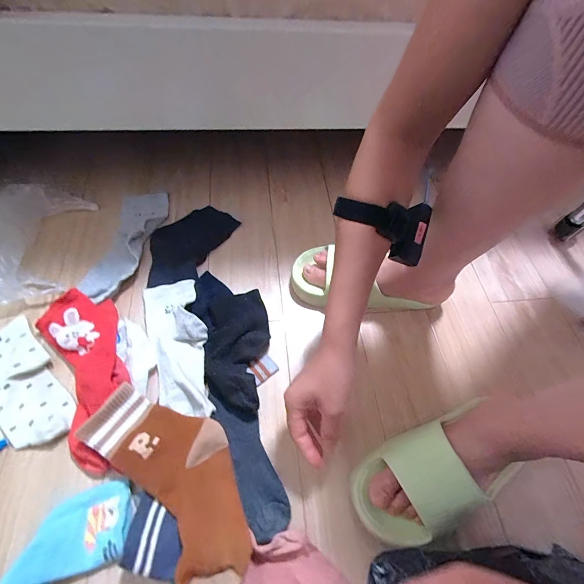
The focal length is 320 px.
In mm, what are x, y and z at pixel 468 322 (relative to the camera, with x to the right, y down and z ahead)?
(305, 52, 556)

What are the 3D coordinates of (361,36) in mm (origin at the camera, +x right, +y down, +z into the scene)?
(96, -352, 442)

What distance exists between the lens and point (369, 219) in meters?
0.34

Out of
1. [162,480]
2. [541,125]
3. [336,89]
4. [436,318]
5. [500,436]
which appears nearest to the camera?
[541,125]

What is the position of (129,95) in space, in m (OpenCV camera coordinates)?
(-0.235, -0.283, 0.464)

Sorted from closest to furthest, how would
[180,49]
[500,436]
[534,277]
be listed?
1. [500,436]
2. [180,49]
3. [534,277]

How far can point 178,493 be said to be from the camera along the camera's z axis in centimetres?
37.6

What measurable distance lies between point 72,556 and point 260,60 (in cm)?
63.2

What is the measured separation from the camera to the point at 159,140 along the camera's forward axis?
21.40 inches

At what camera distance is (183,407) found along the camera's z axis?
1.419ft

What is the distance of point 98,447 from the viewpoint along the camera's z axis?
38.1 cm

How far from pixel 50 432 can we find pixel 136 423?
105 mm

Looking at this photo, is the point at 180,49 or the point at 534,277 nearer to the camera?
the point at 180,49

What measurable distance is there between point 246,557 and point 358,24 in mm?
663

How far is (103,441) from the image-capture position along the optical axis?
38.5cm

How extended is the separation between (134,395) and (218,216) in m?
0.35

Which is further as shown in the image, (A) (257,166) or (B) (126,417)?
(A) (257,166)

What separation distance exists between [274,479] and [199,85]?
1.775 feet

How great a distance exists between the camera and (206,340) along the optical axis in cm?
49.0

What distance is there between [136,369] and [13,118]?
1.316ft

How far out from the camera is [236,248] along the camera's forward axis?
0.60 metres

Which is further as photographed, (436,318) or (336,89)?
(436,318)

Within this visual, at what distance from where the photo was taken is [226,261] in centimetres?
58.3
